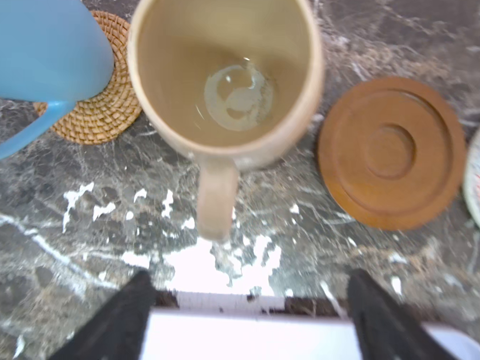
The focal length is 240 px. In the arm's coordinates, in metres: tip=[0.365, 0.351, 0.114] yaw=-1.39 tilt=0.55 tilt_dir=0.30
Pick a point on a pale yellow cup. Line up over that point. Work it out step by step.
Pale yellow cup: at (223, 13)
Going straight down, the gripper lands at: (254, 222)
Error right in the picture ~ -0.014 m
Error up in the picture ~ 0.124 m
Picture right, in the arm's axes = (cos(yaw), sin(yaw)) = (cos(-1.39), sin(-1.39)) = (0.180, -0.984)
Picture up, in the arm's axes = (-sin(yaw), cos(yaw)) = (0.984, 0.180)
Move = error right * picture right + error up * picture up = -0.014 * (0.180, -0.984) + 0.124 * (0.984, 0.180) = (0.119, 0.036) m
New position = tip + move = (0.365, 0.351) + (0.119, 0.036) = (0.484, 0.387) m
Distance to move = sqrt(0.119**2 + 0.036**2) = 0.124 m
Already lined up (within 0.02 m)? 0.124 >= 0.02, so no
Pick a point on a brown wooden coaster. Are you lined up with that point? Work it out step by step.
Brown wooden coaster: at (100, 117)
Going straight down, the gripper lands at: (254, 222)
Error right in the picture ~ -0.128 m
Error up in the picture ~ 0.081 m
Picture right, in the arm's axes = (cos(yaw), sin(yaw)) = (cos(-1.39), sin(-1.39)) = (0.180, -0.984)
Picture up, in the arm's axes = (-sin(yaw), cos(yaw)) = (0.984, 0.180)
Move = error right * picture right + error up * picture up = -0.128 * (0.180, -0.984) + 0.081 * (0.984, 0.180) = (0.057, 0.141) m
New position = tip + move = (0.365, 0.351) + (0.057, 0.141) = (0.422, 0.492) m
Distance to move = sqrt(0.057**2 + 0.141**2) = 0.152 m
Lined up (within 0.02 m)? 0.152 >= 0.02, so no
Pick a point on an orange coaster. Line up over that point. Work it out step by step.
Orange coaster: at (391, 151)
Going straight down, the gripper lands at: (254, 222)
Error right in the picture ~ 0.107 m
Error up in the picture ~ 0.054 m
Picture right, in the arm's axes = (cos(yaw), sin(yaw)) = (cos(-1.39), sin(-1.39)) = (0.180, -0.984)
Picture up, in the arm's axes = (-sin(yaw), cos(yaw)) = (0.984, 0.180)
Move = error right * picture right + error up * picture up = 0.107 * (0.180, -0.984) + 0.054 * (0.984, 0.180) = (0.072, -0.096) m
New position = tip + move = (0.365, 0.351) + (0.072, -0.096) = (0.437, 0.255) m
Distance to move = sqrt(0.072**2 + (-0.096)**2) = 0.120 m
Already lined up (within 0.02 m)? 0.120 >= 0.02, so no
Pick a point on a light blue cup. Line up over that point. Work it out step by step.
Light blue cup: at (7, 37)
Going straight down, the gripper lands at: (254, 222)
Error right in the picture ~ -0.109 m
Error up in the picture ~ 0.098 m
Picture right, in the arm's axes = (cos(yaw), sin(yaw)) = (cos(-1.39), sin(-1.39)) = (0.180, -0.984)
Picture up, in the arm's axes = (-sin(yaw), cos(yaw)) = (0.984, 0.180)
Move = error right * picture right + error up * picture up = -0.109 * (0.180, -0.984) + 0.098 * (0.984, 0.180) = (0.077, 0.125) m
New position = tip + move = (0.365, 0.351) + (0.077, 0.125) = (0.442, 0.476) m
Distance to move = sqrt(0.077**2 + 0.125**2) = 0.147 m
Already lined up (within 0.02 m)? 0.147 >= 0.02, so no
